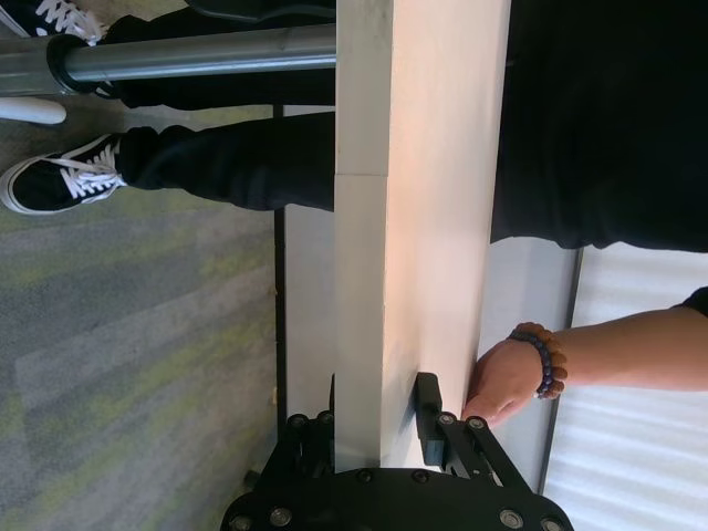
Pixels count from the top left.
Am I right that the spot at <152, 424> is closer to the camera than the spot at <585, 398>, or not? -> yes
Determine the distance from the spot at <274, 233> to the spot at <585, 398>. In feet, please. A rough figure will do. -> 4 ft
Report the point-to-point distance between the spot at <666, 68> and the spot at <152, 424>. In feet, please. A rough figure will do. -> 4 ft
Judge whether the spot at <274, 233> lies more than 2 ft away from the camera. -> yes
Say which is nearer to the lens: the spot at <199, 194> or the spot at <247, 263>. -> the spot at <199, 194>
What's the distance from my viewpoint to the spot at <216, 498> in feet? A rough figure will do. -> 5 ft
